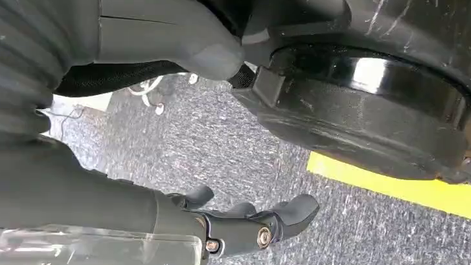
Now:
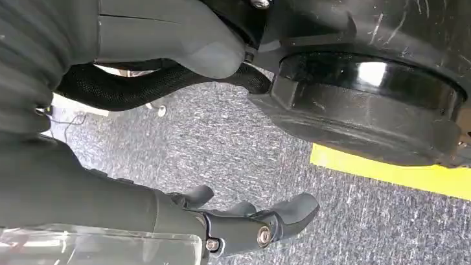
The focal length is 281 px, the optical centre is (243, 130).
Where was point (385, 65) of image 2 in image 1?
[384, 61]
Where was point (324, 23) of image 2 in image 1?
[316, 8]
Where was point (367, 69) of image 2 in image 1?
[364, 65]
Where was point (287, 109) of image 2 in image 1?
[271, 107]
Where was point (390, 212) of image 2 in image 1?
[386, 226]
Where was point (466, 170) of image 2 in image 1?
[468, 186]
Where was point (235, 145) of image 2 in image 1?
[231, 148]
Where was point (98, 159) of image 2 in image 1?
[93, 153]
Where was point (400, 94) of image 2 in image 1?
[400, 95]
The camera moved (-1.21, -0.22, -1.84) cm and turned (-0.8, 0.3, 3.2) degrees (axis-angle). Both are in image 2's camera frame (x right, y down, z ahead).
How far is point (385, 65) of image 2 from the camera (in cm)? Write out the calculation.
In image 1: (384, 61)
Lens distortion: small
Without the rotation = (384, 61) rotated by (0.8, -0.3, -3.2) degrees = (379, 49)
Shift in y = 49 - 65 = -16 px
Pixels from centre = 49 - 130 = -81 px
Depth = (focal length × move down - pixels from centre × move ahead) / shift = (281 × (-0.22) - (-81) × (-1.84)) / (-16) = (-61.82 - 149.04) / (-16) = -210.86 / (-16) = 13.2 cm
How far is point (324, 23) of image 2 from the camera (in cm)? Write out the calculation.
In image 1: (316, 8)
Lens distortion: small
Without the rotation = (316, 8) rotated by (0.8, -0.3, -3.2) degrees = (308, 0)
Shift in y = 0 - 23 = -23 px
Pixels from centre = 0 - 130 = -130 px
Depth = (focal length × move down - pixels from centre × move ahead) / shift = (281 × (-0.22) - (-130) × (-1.84)) / (-23) = (-61.82 - 239.2) / (-23) = -301.02 / (-23) = 13.1 cm
